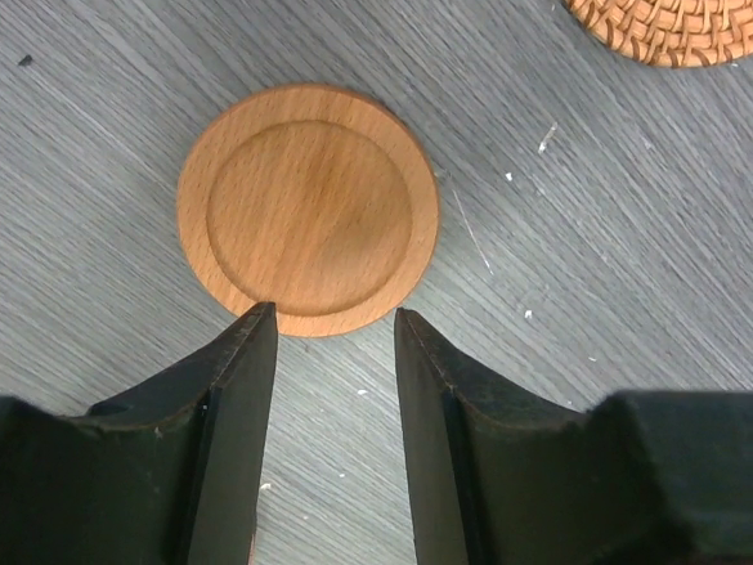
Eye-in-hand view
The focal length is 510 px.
Question: Is the tool center point of the end effector to the left of the woven coaster at pixel [666, 5]?
Answer: Yes.

Question: To bring the woven coaster at pixel [666, 5] to the pale orange coaster at pixel [308, 194], should the robot move it toward the left or the right side of the image?
Answer: Left.

Question: With respect to the pale orange coaster at pixel [308, 194], does the woven coaster at pixel [666, 5] appear down or up in the frame?
Answer: Up.

